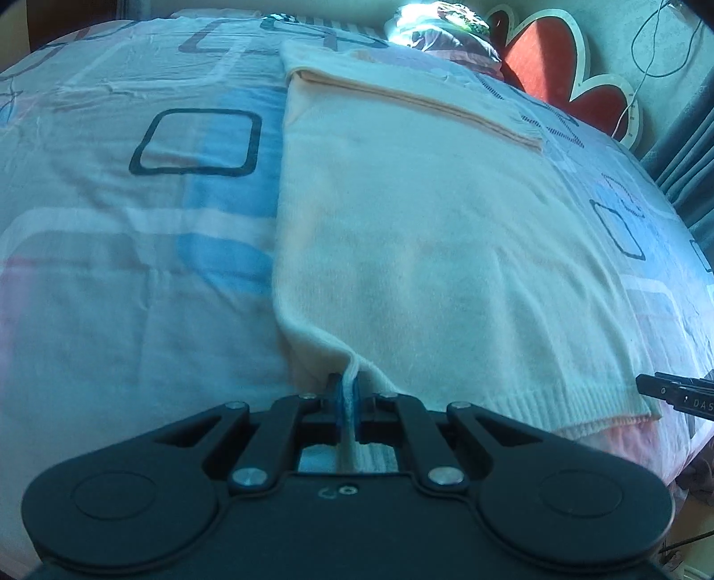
> Between the red flower-shaped headboard at 562,65 and the bed sheet at 133,231, which is further from where the shot was taken?
red flower-shaped headboard
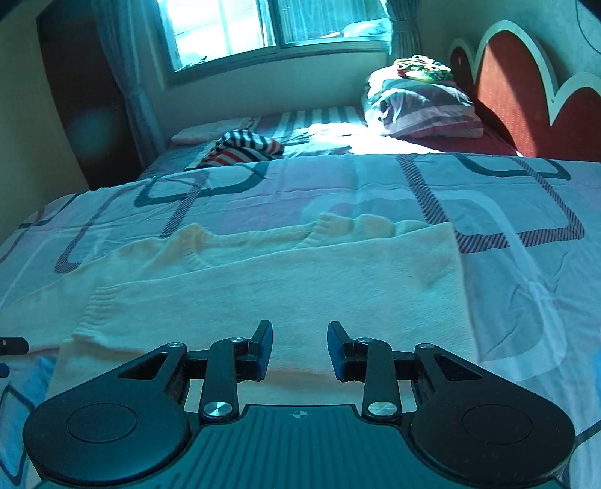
> Between the spot at pixel 115,193 and the striped garment at 240,149, which is further from where the shot was taken?
striped garment at 240,149
